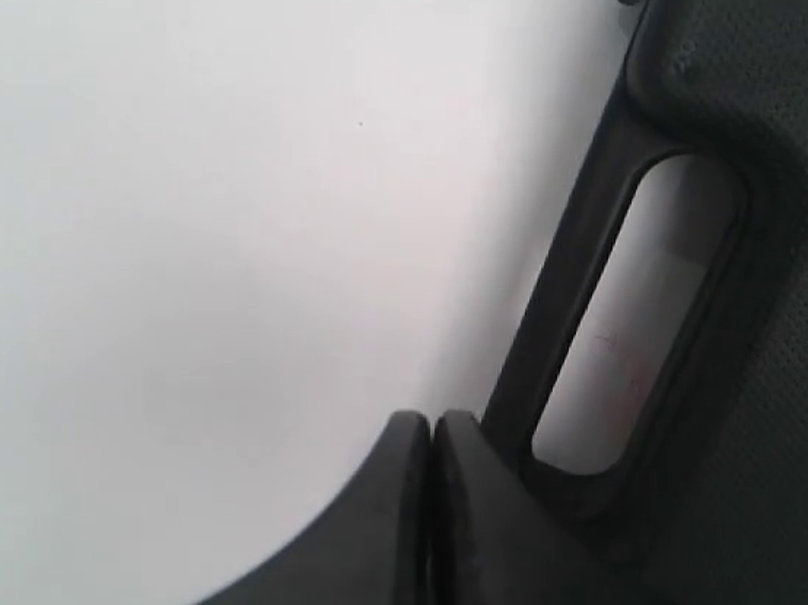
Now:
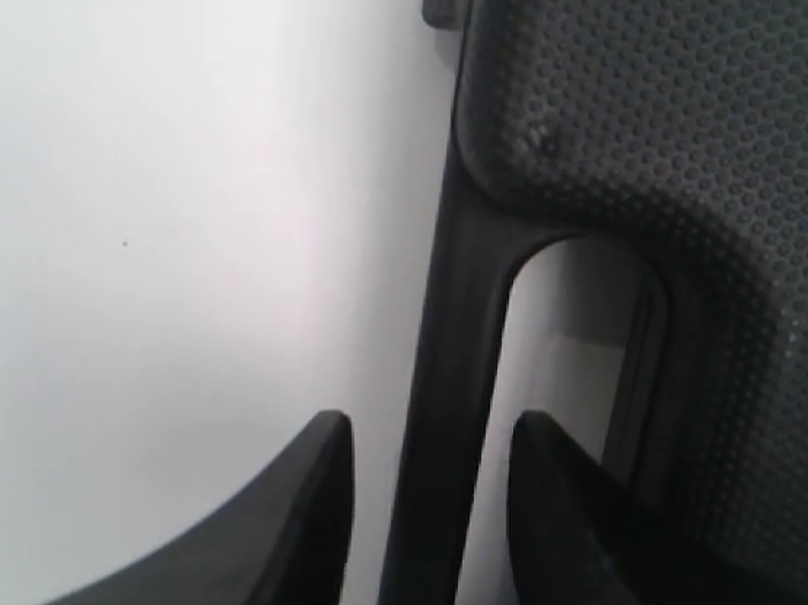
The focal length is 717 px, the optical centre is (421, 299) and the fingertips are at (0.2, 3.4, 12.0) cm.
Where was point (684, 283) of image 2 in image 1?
[762, 190]
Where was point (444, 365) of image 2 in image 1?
[577, 230]
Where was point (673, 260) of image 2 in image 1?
[757, 170]
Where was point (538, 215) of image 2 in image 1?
[671, 123]
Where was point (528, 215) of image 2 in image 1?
[663, 124]
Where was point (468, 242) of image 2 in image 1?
[616, 143]
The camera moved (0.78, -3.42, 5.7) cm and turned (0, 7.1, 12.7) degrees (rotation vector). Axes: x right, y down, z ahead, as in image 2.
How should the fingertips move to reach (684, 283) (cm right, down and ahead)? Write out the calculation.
Same point in image 1: (762, 190)
Lens distortion: small
With the camera's turn undone = (762, 190) rotated by (0, -7.1, -12.7) degrees = (629, 136)
Parallax in y = 136 - 283 = -147 px
Pixels from centre = 136 - 299 = -163 px
Depth = (focal length · move down - pixels from centre · move ahead) / parallax = (717 · (-3.42) - (-163) · 5.7) / (-147) = (-2452.14 - (-929.1)) / (-147) = -1523.04 / (-147) = 10.4 cm
Right of the camera = (x - centre x) · depth / focal length = (684 - 421) · 10.4 / 717 = 3.8 cm
Down from the camera = (y - centre y) · depth / focal length = (283 - 299) · 10.4 / 717 = -0.2 cm
Offset = (right, down, depth) - fingertips = (3.8, -0.2, 10.4) - (0.2, 3.4, 12.0) = (3.6, -3.6, -1.6) cm
Would the fingertips close on that exact spot? no
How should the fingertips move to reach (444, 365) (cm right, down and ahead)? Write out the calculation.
Same point in image 1: (577, 230)
Lens distortion: small
With the camera's turn undone = (577, 230) rotated by (0, -7.1, -12.7) degrees = (468, 209)
Parallax in y = 209 - 365 = -156 px
Pixels from centre = 209 - 299 = -90 px
Depth = (focal length · move down - pixels from centre · move ahead) / parallax = (717 · (-3.42) - (-90) · 5.7) / (-156) = (-2452.14 - (-513)) / (-156) = -1939.14 / (-156) = 12.4 cm
Right of the camera = (x - centre x) · depth / focal length = (444 - 421) · 12.4 / 717 = 0.4 cm
Down from the camera = (y - centre y) · depth / focal length = (365 - 299) · 12.4 / 717 = 1.1 cm
Offset = (right, down, depth) - fingertips = (0.4, 1.1, 12.4) - (0.2, 3.4, 12.0) = (0.2, -2.3, 0.4) cm
Would the fingertips close on that exact spot? no
